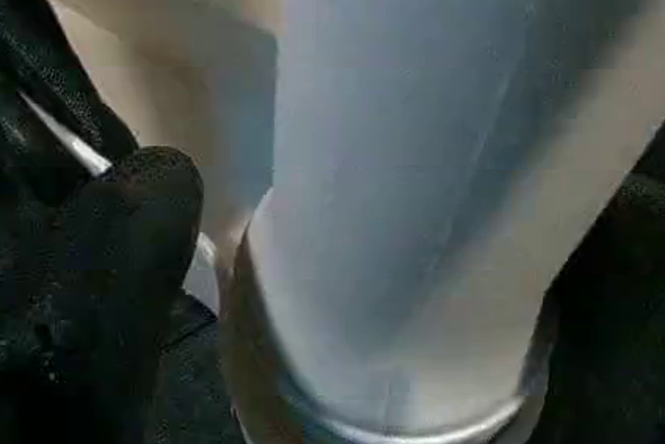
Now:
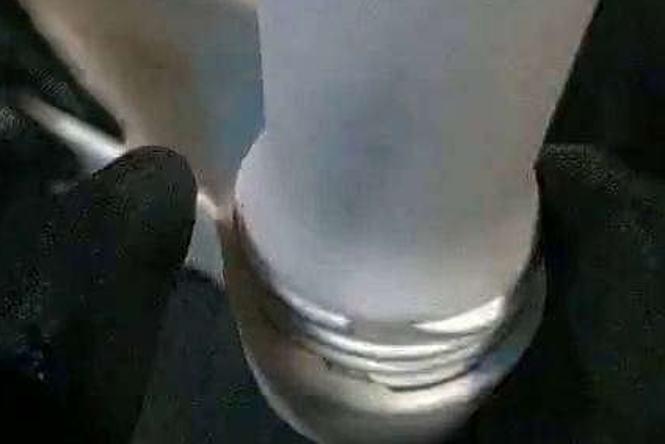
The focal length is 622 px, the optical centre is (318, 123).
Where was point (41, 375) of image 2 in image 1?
on the gripper
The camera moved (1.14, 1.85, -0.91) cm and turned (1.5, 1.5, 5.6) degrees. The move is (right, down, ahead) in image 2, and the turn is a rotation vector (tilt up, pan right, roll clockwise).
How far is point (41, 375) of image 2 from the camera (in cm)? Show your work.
In image 1: it moves with the camera, so can't triangulate
Estimated depth ≈ 5.9 cm
